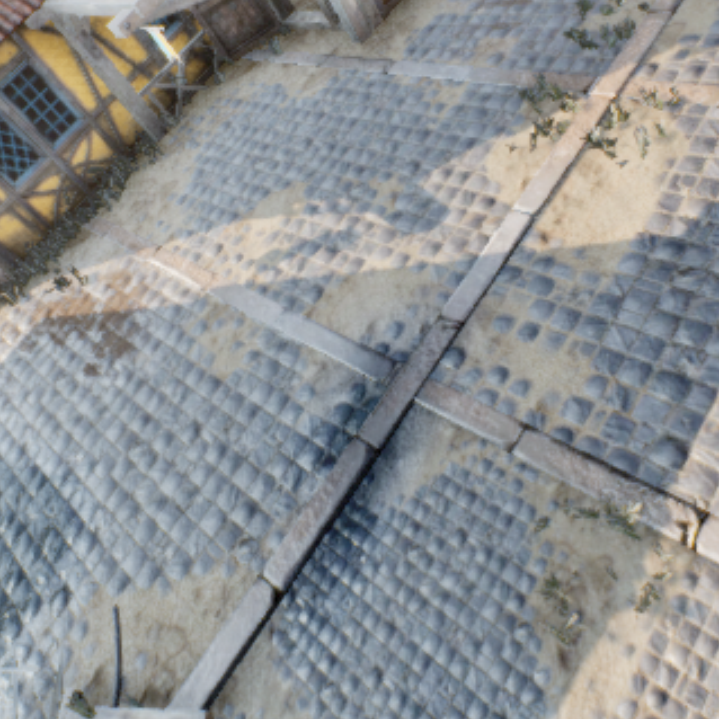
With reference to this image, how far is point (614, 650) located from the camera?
17.5 ft

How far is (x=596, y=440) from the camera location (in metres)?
6.02

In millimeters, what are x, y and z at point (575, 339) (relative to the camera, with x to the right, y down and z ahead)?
(1872, -235, 6522)

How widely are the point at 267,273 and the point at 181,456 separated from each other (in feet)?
7.78

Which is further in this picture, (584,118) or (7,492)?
(7,492)

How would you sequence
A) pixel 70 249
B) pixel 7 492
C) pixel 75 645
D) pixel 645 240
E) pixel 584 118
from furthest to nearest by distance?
pixel 70 249 → pixel 7 492 → pixel 584 118 → pixel 75 645 → pixel 645 240

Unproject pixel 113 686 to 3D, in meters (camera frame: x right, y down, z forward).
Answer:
(-2.16, 2.75, 6.77)

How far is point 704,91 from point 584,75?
1.38 m

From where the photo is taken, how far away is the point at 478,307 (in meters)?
7.13

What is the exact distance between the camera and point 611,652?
5.33 m

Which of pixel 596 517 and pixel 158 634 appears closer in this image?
pixel 596 517

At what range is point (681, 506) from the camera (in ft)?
18.1

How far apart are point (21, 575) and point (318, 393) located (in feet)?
12.2

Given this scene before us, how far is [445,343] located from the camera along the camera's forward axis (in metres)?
7.02

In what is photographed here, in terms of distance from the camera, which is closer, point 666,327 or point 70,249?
point 666,327

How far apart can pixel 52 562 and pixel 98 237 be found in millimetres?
5121

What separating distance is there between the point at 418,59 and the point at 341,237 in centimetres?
324

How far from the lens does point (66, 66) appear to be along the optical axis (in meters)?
10.4

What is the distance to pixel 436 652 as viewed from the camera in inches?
228

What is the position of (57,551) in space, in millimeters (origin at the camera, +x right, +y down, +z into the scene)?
(-3190, 1933, 7870)

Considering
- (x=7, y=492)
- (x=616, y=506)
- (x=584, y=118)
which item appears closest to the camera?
(x=616, y=506)

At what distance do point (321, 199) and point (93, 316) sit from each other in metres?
3.61

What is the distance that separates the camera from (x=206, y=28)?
1153 cm
